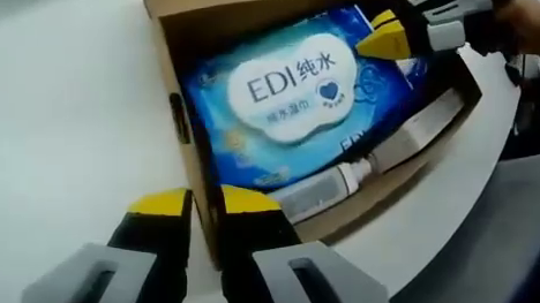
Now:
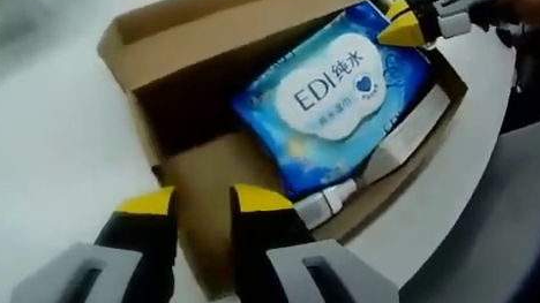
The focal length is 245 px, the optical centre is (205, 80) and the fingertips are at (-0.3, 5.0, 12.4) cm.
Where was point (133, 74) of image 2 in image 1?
[160, 6]
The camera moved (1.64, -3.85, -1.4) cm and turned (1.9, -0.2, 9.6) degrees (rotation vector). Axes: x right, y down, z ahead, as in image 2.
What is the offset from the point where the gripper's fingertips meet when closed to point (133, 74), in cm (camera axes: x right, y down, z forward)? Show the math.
Same point in image 1: (160, 6)
Lens distortion: small
Corrected for the turn = (160, 6) rotated by (-1.9, 0.2, -9.6) degrees = (150, 23)
Parallax in y = 23 - 74 = -51 px
Pixels from centre = 23 - 80 = -57 px
Depth = (focal length * move down - pixels from centre * move ahead) / parallax = (245 * (-3.85) - (-57) * (-1.4)) / (-51) = (-943.25 - 79.8) / (-51) = -1023.05 / (-51) = 20.1 cm
Right of the camera = (x - centre x) * depth / focal length = (133 - 205) * 20.1 / 245 = -5.9 cm
Down from the camera = (y - centre y) * depth / focal length = (74 - 80) * 20.1 / 245 = -0.5 cm
From the fingertips = (right, down, depth) - fingertips = (-5.9, -0.5, 20.1) - (-0.3, 5.0, 12.4) = (-5.6, -5.5, 7.7) cm
Would closing now pinch that exact spot? no
